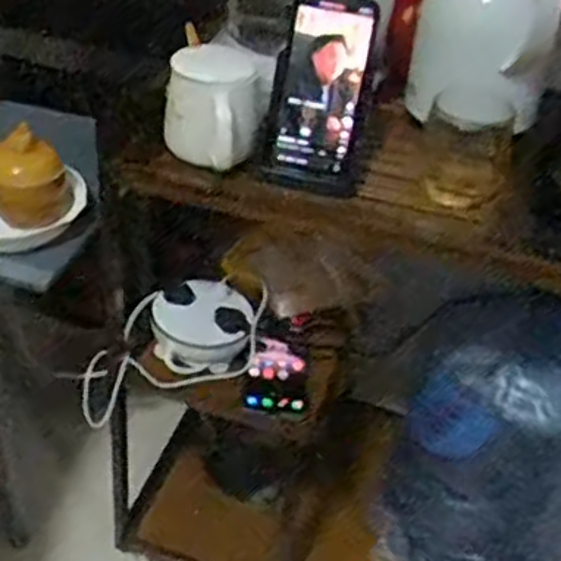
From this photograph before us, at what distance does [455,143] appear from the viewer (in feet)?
2.906

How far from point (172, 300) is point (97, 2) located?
61.8 centimetres

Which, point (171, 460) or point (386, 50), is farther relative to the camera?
point (171, 460)

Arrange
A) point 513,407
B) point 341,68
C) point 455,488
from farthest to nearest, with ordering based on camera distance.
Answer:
point 455,488, point 513,407, point 341,68

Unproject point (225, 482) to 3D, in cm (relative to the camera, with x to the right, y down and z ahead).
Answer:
(-8.4, 31.0, 129.5)

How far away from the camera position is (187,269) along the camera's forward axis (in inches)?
41.84

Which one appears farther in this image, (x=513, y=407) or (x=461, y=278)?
(x=513, y=407)

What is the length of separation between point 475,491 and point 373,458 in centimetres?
14.2

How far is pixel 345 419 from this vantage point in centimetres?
117.6

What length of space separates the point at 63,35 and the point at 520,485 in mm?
1072

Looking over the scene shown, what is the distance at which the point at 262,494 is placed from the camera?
1303 millimetres

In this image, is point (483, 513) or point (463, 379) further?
point (483, 513)

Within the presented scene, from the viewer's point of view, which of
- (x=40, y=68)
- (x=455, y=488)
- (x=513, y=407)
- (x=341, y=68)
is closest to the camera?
(x=341, y=68)

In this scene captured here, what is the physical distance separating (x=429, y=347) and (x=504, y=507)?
291 mm

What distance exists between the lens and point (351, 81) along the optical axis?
2.641 ft

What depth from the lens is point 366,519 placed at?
4.134 feet

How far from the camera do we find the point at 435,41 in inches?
37.18

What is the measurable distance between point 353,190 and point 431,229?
0.284ft

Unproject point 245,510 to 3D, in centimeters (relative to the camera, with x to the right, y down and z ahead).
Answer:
(-5.1, 33.7, 123.7)

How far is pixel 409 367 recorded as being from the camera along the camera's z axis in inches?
43.13

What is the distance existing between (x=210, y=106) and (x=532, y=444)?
0.584m

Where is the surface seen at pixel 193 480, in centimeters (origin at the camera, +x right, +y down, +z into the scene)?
(-13.0, 29.8, 125.4)

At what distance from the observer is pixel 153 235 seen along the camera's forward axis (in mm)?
1049
